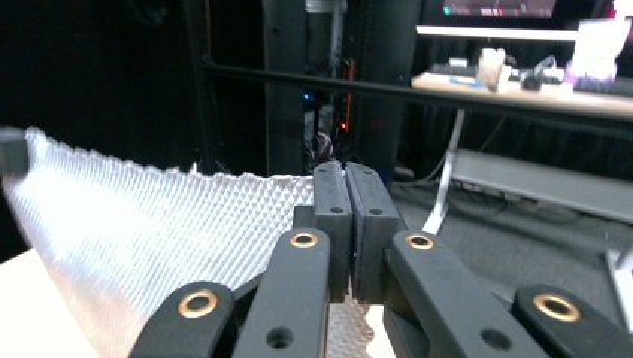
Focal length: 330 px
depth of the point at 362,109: 189 cm
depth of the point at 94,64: 106 cm
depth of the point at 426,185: 189 cm
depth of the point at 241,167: 163 cm
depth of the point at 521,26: 117 cm
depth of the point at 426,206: 173 cm
